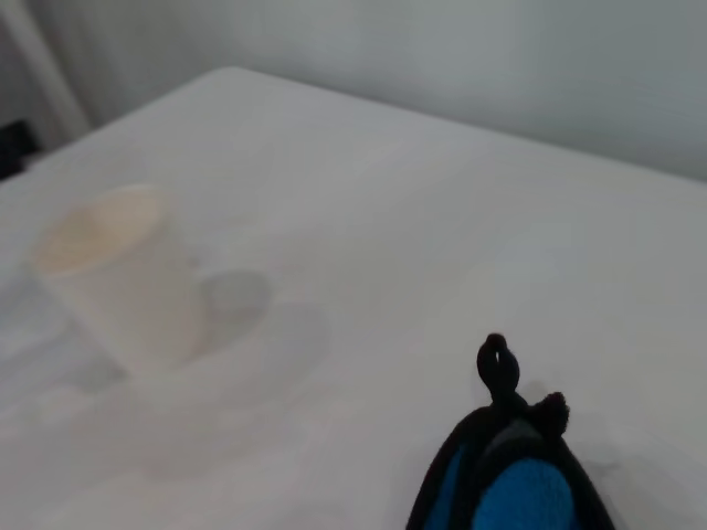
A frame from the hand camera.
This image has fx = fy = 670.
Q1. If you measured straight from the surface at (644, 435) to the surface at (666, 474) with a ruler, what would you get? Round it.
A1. 0.02 meters.

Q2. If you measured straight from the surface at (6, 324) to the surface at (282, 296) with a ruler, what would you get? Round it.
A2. 0.20 meters.

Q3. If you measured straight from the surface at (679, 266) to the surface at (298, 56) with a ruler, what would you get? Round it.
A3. 0.44 meters.

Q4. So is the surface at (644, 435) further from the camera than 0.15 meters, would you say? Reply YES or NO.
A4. YES.

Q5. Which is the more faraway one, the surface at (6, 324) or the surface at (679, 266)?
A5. The surface at (6, 324).

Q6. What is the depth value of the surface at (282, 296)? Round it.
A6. 0.40 meters.

